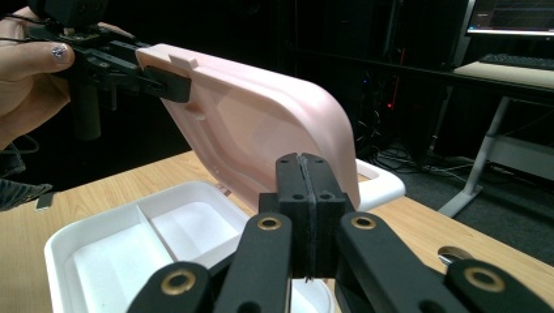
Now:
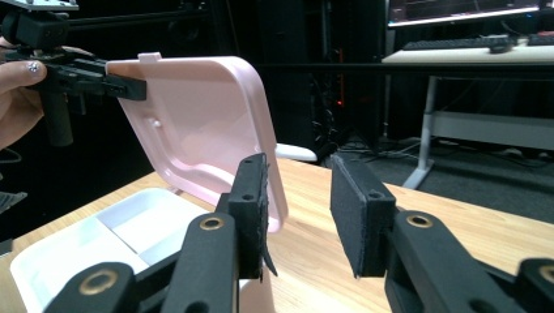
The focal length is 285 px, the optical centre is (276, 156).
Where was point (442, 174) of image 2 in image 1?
[489, 203]
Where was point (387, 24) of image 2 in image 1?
[465, 29]
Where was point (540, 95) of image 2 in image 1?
out of view
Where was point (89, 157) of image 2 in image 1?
[133, 117]
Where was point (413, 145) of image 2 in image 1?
[462, 166]
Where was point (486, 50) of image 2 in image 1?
out of view
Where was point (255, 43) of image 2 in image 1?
[316, 29]
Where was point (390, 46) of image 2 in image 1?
[460, 54]
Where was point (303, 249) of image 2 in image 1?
hidden
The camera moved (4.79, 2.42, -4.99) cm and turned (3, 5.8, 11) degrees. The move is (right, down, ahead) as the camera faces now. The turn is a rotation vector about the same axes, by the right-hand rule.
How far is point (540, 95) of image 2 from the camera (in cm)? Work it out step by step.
Match in image 1: out of view, so can't triangulate
Estimated depth ≈ 160.0 cm
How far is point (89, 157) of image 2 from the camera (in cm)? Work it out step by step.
Match in image 1: (133, 117)
Lens distortion: small
With the camera's turn undone = (133, 117) rotated by (-3, -5.8, -11) degrees = (92, 163)
Shift in y = 163 - 157 = 6 px, too small to triangulate
Estimated depth ≈ 124.9 cm
